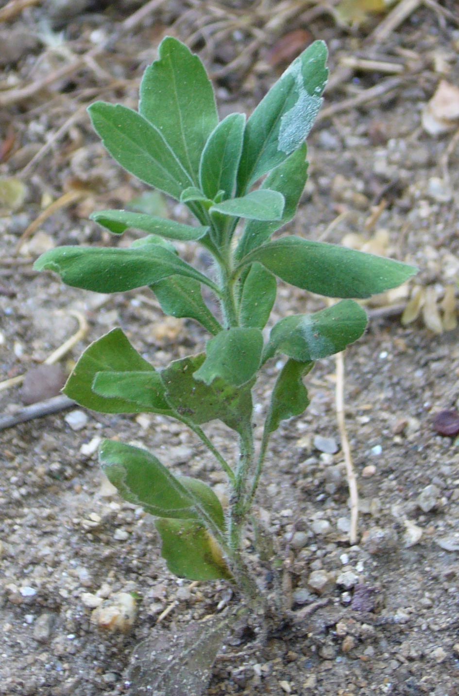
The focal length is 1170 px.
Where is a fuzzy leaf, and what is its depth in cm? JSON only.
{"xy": [330, 268], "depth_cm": 25.0}
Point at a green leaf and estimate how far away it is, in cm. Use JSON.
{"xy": [114, 266], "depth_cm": 25.2}
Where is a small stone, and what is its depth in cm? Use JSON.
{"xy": [116, 614], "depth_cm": 29.0}
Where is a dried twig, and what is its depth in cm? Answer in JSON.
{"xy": [346, 447], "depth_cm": 33.4}
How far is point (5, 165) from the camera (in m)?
0.439
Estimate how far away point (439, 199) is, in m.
0.412
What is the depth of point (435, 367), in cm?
35.7
